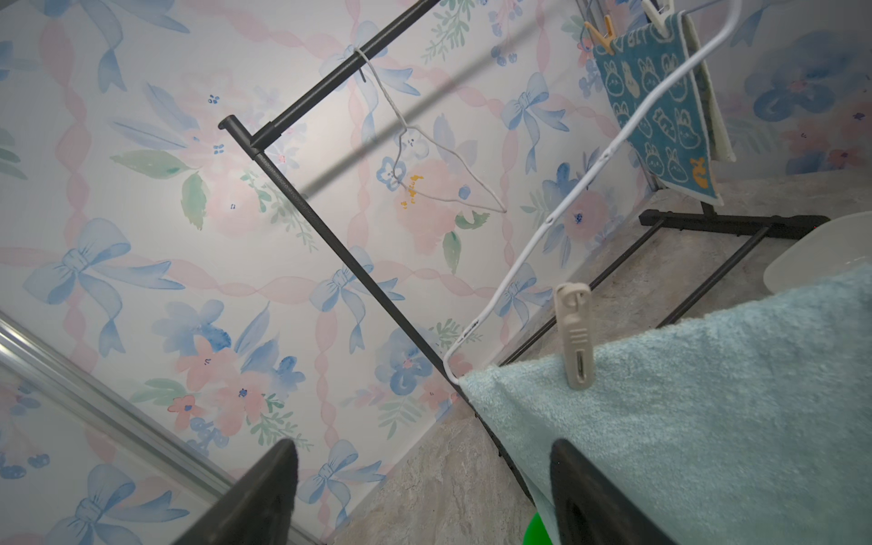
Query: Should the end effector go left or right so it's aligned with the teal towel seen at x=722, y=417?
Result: That's right.
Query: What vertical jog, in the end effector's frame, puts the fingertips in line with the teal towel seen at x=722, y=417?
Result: You'd move 3.7 centimetres down.
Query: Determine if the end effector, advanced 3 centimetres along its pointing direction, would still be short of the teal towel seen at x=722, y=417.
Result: yep
